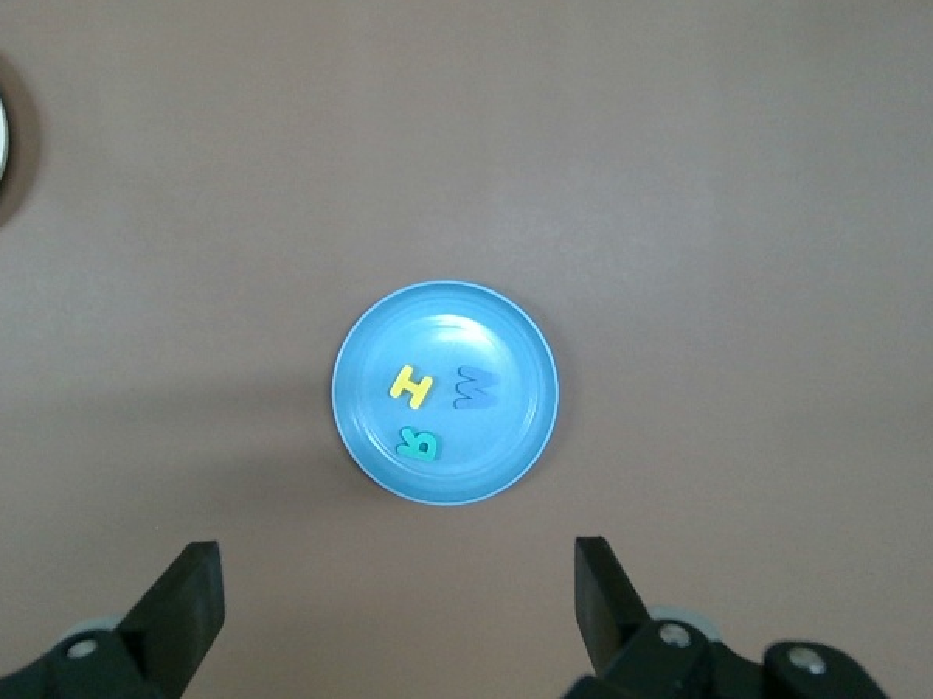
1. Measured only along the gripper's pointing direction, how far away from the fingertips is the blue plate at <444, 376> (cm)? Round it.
38
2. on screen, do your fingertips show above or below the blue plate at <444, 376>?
below
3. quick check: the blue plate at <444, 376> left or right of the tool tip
right
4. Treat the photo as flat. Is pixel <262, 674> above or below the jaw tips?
below
